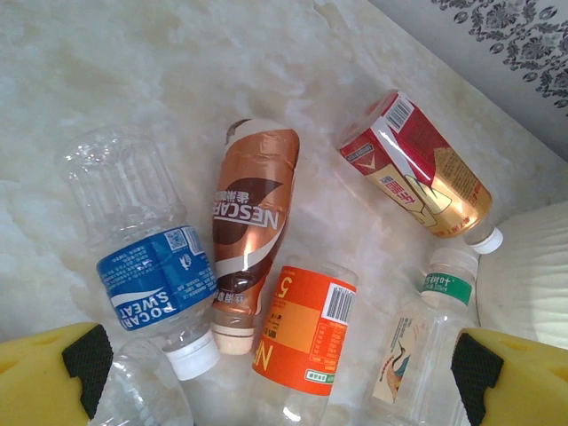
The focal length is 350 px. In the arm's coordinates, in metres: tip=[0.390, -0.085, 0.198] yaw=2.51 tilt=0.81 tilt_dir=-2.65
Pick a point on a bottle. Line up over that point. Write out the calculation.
Bottle: pixel (156, 275)
Where the gripper would land: (188, 322)
Gap right in the image ~ -0.022 m
Gap up in the image ~ 0.026 m
Image right, in the arm's axes = (cos(yaw), sin(yaw)) = (cos(2.51), sin(2.51)) = (-0.807, 0.590)
Image up, in the arm's axes = (-sin(yaw), cos(yaw)) = (-0.590, -0.807)
Move = gap right * image right + gap up * image up = -0.022 * (-0.807, 0.590) + 0.026 * (-0.590, -0.807) = (0.002, -0.034) m
Target = tip + move = (0.390, -0.085) + (0.002, -0.034) = (0.392, -0.119) m
Length of the move = sqrt(0.002**2 + (-0.034)**2) = 0.034 m
Lined up before moving (within 0.02 m)? 0.034 >= 0.02, so no
